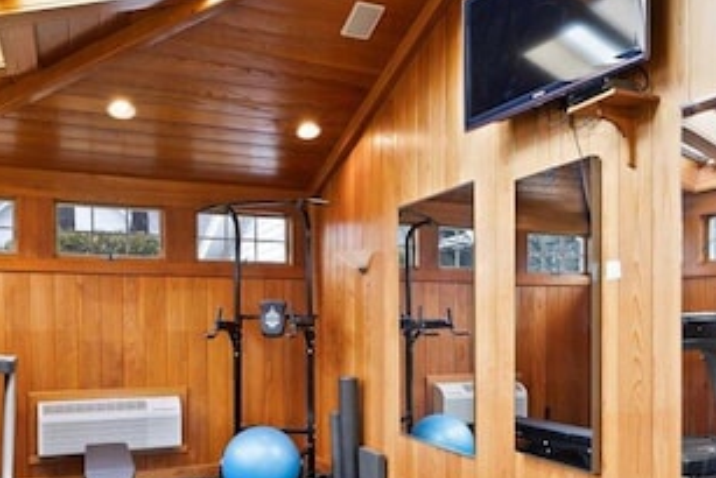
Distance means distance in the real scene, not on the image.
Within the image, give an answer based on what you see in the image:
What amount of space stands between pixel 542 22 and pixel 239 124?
2.54m

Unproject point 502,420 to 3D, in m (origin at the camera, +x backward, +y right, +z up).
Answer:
(-3.44, 0.75, -0.95)

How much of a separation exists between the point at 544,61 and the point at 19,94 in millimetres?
3083

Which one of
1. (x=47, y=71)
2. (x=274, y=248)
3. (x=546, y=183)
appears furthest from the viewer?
(x=274, y=248)

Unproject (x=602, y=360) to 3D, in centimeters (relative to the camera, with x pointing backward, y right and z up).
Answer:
(-281, 102, -52)

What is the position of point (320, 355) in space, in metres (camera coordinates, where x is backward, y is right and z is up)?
(-5.82, -0.32, -1.03)

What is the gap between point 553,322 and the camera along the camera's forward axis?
3.10 metres

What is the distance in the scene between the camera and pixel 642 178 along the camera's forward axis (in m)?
2.71

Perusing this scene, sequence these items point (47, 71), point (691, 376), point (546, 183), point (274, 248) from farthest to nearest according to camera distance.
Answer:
point (274, 248) → point (47, 71) → point (546, 183) → point (691, 376)

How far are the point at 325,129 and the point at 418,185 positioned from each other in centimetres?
121

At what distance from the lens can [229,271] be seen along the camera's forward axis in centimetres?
586

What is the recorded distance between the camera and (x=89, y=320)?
17.5ft

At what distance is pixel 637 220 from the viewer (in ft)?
8.86

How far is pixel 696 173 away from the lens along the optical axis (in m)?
2.53

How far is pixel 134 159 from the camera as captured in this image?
534 cm

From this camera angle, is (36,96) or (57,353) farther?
(57,353)

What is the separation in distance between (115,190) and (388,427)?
287 centimetres

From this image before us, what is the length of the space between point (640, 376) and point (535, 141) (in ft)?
4.13

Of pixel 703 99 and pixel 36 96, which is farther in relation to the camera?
pixel 36 96

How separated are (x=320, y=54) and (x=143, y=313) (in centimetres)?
252

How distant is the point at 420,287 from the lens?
168 inches

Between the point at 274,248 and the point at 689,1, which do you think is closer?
the point at 689,1

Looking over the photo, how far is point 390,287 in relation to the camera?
4.58 meters
